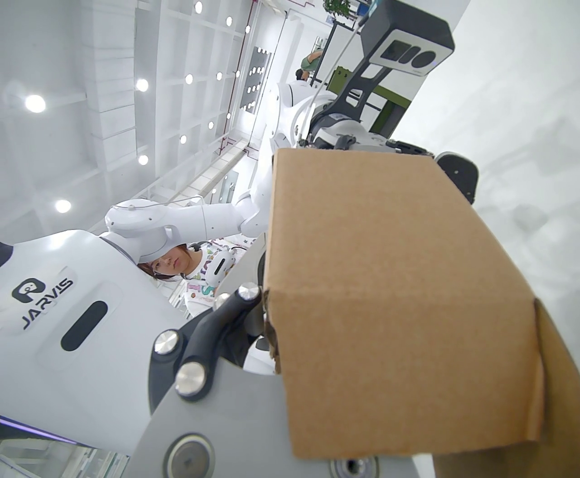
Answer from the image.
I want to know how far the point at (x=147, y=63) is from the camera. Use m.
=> about 3.844 m
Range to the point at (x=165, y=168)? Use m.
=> about 5.204 m
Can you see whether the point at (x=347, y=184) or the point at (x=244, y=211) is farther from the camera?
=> the point at (x=244, y=211)
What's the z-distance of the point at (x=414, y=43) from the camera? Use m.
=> about 0.145 m
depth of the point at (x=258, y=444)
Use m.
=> about 0.045 m
